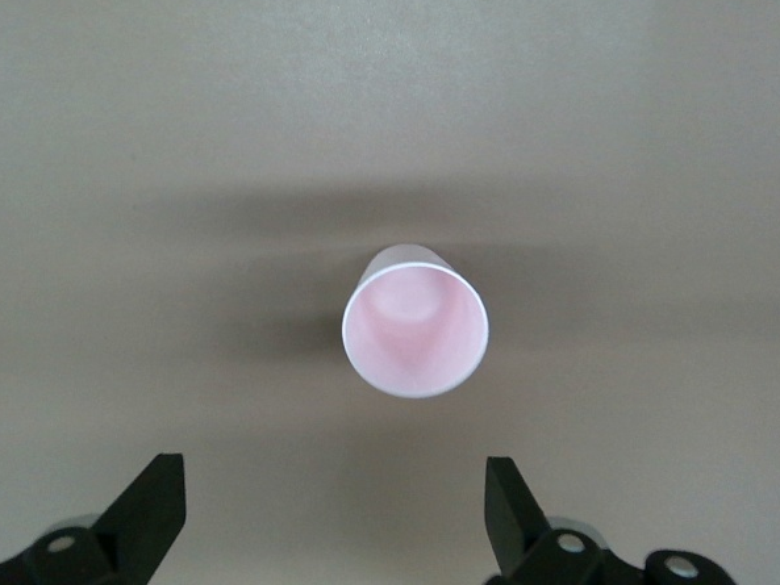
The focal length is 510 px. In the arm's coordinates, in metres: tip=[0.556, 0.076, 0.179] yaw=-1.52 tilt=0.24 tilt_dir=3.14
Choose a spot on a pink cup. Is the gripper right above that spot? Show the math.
Pink cup: pixel (413, 321)
Going straight down, the gripper lands at: (352, 321)
Gap right in the image ≈ 0.037 m
Gap up in the image ≈ -0.029 m
Image right, in the arm's axes = (cos(yaw), sin(yaw)) = (cos(-1.52), sin(-1.52)) = (0.051, -0.999)
Image up, in the arm's axes = (-sin(yaw), cos(yaw)) = (0.999, 0.051)
Move = gap right * image right + gap up * image up = 0.037 * (0.051, -0.999) + (-0.029) * (0.999, 0.051) = (-0.027, -0.038) m
Goal = tip + move = (0.556, 0.076) + (-0.027, -0.038) = (0.529, 0.038) m
Length of the move = sqrt((-0.027)^2 + (-0.038)^2) = 0.047 m
Lined up (within 0.02 m)? 0.047 >= 0.02, so no
